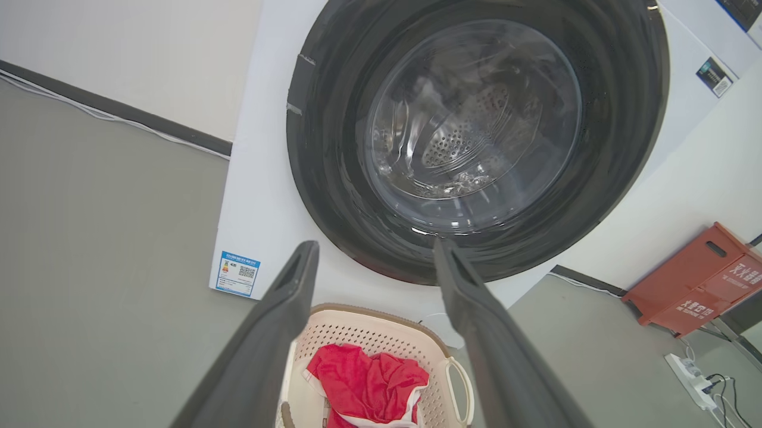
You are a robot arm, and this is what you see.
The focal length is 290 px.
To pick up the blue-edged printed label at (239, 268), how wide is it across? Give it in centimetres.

7.7

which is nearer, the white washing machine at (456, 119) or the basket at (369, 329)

white washing machine

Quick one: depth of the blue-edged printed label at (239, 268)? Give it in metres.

0.617

